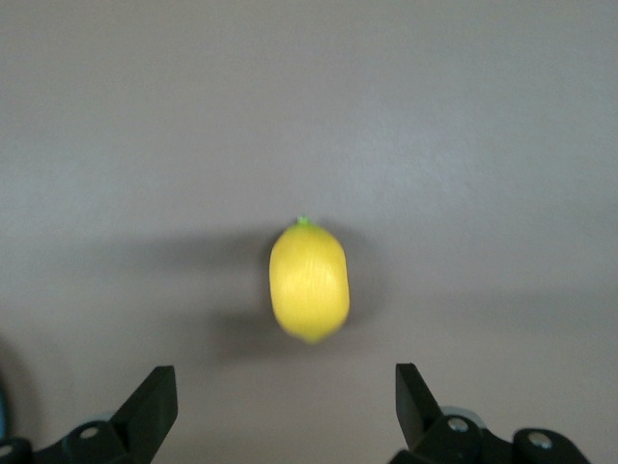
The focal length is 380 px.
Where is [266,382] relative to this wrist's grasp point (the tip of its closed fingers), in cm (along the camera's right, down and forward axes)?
(-2.8, 6.6, 15.1)

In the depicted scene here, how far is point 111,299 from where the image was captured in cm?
31.8

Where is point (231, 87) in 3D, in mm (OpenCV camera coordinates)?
(-64, -117, 299)

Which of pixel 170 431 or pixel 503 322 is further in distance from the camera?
pixel 170 431

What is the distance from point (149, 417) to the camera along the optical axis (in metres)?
0.12

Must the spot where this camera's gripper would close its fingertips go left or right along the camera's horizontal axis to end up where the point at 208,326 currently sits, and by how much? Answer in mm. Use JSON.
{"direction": "left", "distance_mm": 76}

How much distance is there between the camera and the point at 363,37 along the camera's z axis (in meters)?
0.29

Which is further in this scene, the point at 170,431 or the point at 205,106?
the point at 170,431

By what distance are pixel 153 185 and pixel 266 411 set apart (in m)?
0.21

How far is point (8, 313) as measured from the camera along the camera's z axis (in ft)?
1.06

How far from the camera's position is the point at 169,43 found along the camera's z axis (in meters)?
0.30

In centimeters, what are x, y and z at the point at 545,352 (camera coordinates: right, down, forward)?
(18.9, 9.6, 29.9)

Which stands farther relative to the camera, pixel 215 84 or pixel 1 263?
pixel 1 263

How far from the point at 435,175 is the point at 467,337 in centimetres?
13.4

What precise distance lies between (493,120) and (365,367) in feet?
0.73

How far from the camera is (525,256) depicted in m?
0.29

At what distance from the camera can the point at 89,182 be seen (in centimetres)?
31.2

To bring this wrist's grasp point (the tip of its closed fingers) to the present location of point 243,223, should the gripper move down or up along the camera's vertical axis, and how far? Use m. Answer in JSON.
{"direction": "up", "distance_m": 0.068}

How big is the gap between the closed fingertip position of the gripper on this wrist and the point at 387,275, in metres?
0.16

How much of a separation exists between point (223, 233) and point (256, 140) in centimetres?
8.0

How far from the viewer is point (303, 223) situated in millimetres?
290

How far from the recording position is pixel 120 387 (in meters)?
0.32

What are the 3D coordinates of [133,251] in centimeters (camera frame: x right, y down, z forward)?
(-15.0, 1.5, 31.4)

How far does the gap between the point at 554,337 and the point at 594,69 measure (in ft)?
0.69

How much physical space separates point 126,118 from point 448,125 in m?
0.26
